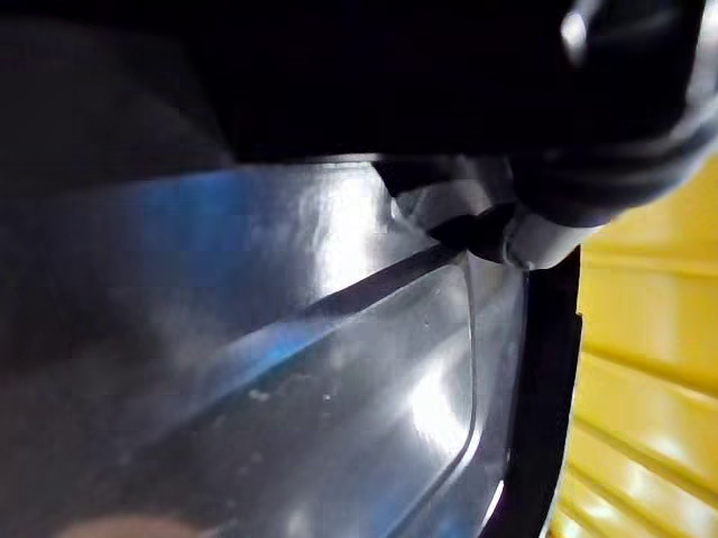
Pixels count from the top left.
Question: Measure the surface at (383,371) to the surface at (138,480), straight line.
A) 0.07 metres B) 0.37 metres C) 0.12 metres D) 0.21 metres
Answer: A)

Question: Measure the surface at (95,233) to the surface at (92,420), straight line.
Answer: 0.03 metres.

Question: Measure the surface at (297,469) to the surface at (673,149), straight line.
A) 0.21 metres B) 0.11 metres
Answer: B)

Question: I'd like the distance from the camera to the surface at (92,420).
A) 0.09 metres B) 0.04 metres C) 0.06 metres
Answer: C)

